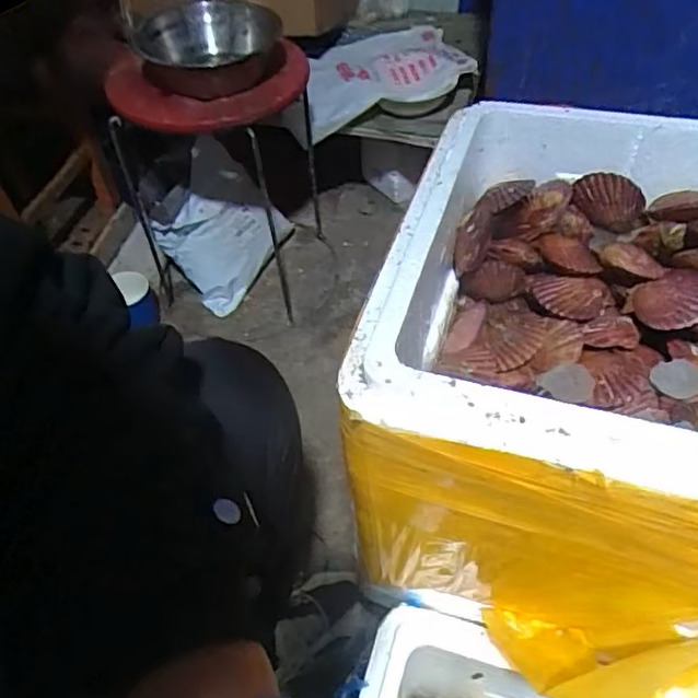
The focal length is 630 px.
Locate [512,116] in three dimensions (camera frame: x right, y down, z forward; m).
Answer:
(0.151, -0.215, 0.586)

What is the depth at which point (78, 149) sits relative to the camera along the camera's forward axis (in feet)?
4.515

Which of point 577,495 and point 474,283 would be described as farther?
point 474,283

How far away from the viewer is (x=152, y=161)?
1.291 metres

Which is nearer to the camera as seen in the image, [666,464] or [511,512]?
[666,464]

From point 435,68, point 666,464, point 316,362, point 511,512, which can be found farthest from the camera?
point 435,68

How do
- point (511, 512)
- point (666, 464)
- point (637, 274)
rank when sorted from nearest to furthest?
point (666, 464), point (511, 512), point (637, 274)

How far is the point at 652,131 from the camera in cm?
54.9

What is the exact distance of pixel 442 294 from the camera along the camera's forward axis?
1.843ft

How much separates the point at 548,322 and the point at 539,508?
9.31 inches

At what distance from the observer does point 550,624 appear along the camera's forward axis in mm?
544

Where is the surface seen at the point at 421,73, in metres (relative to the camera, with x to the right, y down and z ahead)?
(0.159, -0.602, 1.386)

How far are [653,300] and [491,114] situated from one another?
0.221m

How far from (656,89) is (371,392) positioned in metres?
1.214

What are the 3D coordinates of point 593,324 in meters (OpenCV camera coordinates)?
(0.218, -0.022, 0.566)

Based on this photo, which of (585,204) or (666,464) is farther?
(585,204)

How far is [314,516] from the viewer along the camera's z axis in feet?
3.136

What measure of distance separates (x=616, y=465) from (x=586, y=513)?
0.044 metres

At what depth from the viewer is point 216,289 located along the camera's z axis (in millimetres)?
1248

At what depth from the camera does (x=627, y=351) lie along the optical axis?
0.560 m

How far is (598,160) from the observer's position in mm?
590

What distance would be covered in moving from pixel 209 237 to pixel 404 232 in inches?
35.76

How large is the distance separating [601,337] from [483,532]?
229 millimetres
